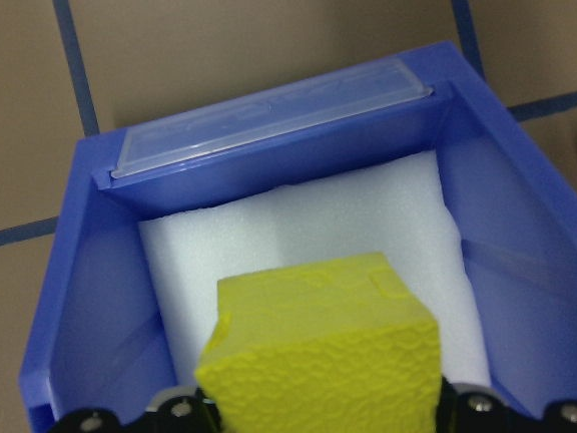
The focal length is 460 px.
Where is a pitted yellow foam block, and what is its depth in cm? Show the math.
Location: (320, 347)
Endpoints: (208, 343), (438, 343)
Apparent size = 438 − 208 = 230 px
Actual size ≈ 6.1 cm
Distance from the camera = focal length × actual size / apparent size = 460 × 6.1 / 230 = 12.2 cm
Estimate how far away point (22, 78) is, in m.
0.319
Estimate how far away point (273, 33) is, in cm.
31.9
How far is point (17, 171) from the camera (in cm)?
32.0
